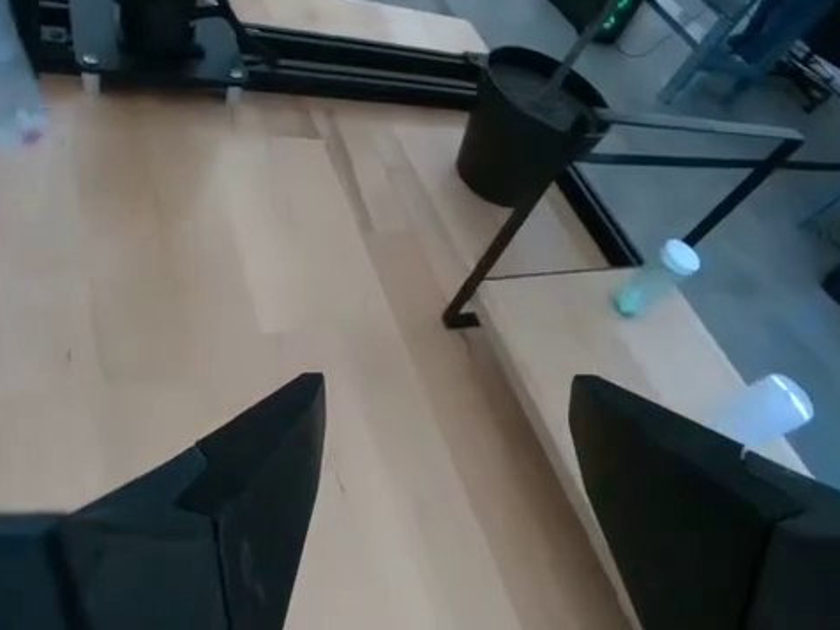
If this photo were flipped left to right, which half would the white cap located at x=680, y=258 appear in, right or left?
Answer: Left
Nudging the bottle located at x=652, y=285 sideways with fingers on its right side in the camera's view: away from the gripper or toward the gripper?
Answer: Toward the gripper
